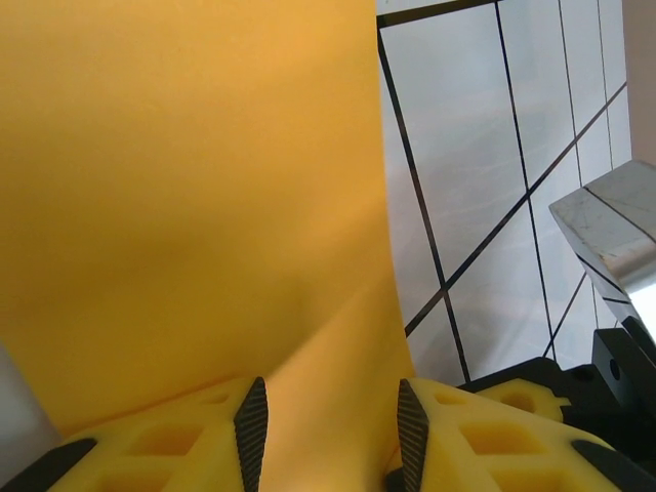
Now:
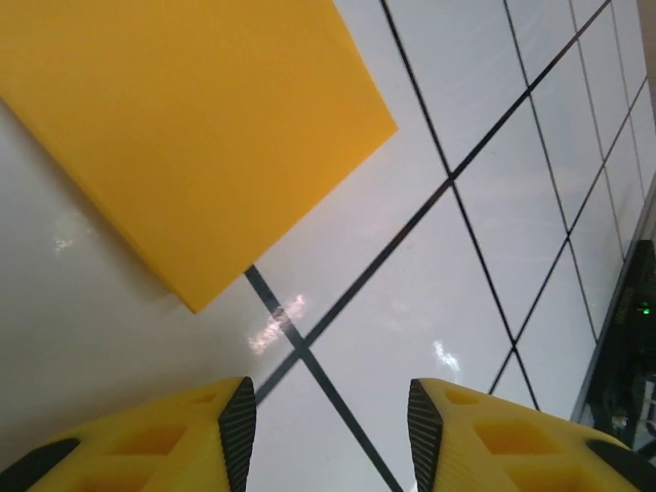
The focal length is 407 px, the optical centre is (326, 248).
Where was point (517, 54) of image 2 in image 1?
[546, 314]
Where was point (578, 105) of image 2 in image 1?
[586, 324]
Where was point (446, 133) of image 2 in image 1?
hidden
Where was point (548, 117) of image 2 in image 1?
[564, 352]
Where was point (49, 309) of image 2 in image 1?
out of view
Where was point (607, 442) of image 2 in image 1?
on the gripper
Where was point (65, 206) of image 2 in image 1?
out of view
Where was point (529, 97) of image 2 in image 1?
[551, 346]
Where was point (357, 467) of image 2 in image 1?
out of view
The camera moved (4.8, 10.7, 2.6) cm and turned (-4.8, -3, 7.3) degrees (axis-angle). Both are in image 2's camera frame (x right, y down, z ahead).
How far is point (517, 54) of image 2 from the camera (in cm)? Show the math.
In image 1: (546, 314)
Lens distortion: small
Corrected for the turn = (546, 314) rotated by (4.8, 3, -7.3) degrees = (577, 251)
Parallax in y = 251 - 54 = 197 px
Pixels from centre = 251 - 248 = 3 px
Depth = (focal length * move down - pixels from centre * move ahead) / parallax = (407 * 10.7 - 3 * 2.6) / 197 = (4354.9 - 7.8) / 197 = 4347.1 / 197 = 22.1 cm
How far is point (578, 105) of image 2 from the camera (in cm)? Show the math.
In image 1: (586, 324)
Lens distortion: small
Corrected for the turn = (586, 324) rotated by (4.8, 3, -7.3) degrees = (620, 256)
Parallax in y = 256 - 105 = 151 px
Pixels from centre = 256 - 248 = 8 px
Depth = (focal length * move down - pixels from centre * move ahead) / parallax = (407 * 10.7 - 8 * 2.6) / 151 = (4354.9 - 20.8) / 151 = 4334.1 / 151 = 28.7 cm
